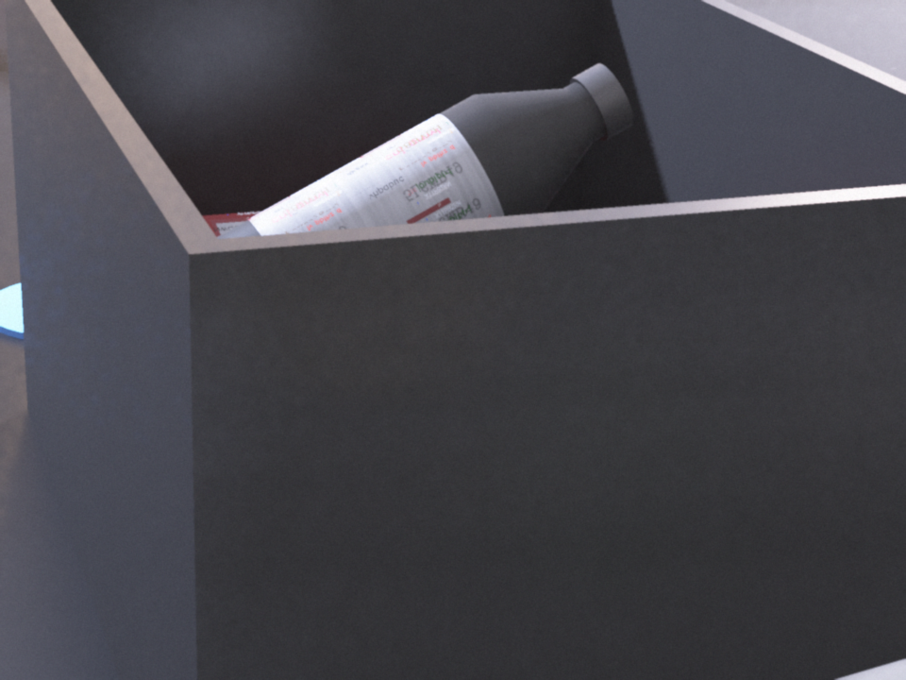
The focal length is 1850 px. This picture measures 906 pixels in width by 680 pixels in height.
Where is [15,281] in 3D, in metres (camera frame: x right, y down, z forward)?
(-0.257, -0.034, 1.086)

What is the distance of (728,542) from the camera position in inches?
23.20

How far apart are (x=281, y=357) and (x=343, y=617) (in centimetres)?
8.8

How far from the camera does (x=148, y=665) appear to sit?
62.7 centimetres

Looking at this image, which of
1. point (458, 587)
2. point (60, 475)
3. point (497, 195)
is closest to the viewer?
point (458, 587)

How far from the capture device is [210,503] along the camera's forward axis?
521 mm

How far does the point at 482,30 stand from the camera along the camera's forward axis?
3.013 feet

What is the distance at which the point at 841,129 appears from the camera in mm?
724

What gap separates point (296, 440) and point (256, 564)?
1.56 inches

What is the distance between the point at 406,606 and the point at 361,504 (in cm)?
3.9

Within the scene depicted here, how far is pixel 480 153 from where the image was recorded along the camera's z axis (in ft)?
2.459

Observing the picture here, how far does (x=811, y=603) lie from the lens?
61.0 centimetres

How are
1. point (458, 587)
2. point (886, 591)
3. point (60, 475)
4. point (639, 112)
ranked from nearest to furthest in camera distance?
point (458, 587)
point (886, 591)
point (60, 475)
point (639, 112)

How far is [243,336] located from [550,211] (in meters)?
0.480

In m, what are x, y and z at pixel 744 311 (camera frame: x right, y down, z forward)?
(0.088, -0.009, 0.559)

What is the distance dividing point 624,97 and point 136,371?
274 millimetres

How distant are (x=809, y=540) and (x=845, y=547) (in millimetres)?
15

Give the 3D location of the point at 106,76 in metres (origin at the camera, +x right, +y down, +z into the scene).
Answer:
(-0.162, -0.123, 0.863)

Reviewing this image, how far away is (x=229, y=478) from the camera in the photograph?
521 millimetres

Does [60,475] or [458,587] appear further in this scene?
[60,475]

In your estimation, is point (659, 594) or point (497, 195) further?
point (497, 195)

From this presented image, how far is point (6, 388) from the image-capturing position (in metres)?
0.944
